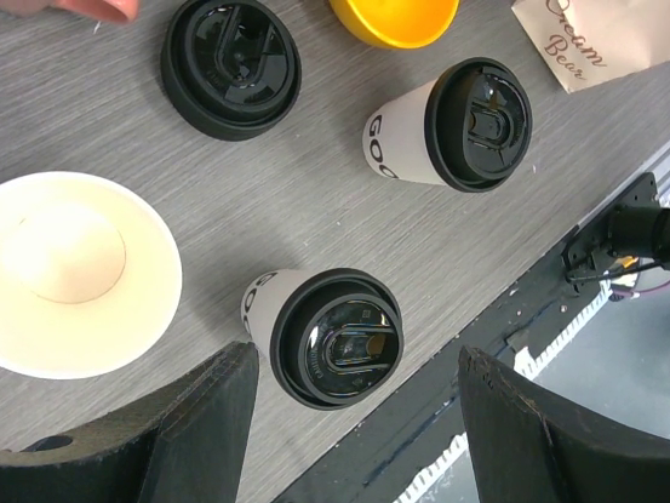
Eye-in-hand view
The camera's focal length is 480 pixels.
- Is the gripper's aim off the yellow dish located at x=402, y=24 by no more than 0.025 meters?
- no
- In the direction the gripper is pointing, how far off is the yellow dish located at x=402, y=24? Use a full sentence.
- The remaining forward travel before the fingers are even with the yellow dish located at x=402, y=24 is 31.7 centimeters.
